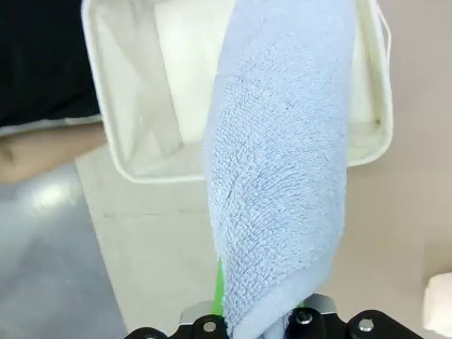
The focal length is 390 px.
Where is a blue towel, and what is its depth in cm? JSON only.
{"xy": [277, 124], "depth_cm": 12.5}
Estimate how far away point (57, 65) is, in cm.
47.5
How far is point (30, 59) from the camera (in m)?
0.437
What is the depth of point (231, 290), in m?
0.112
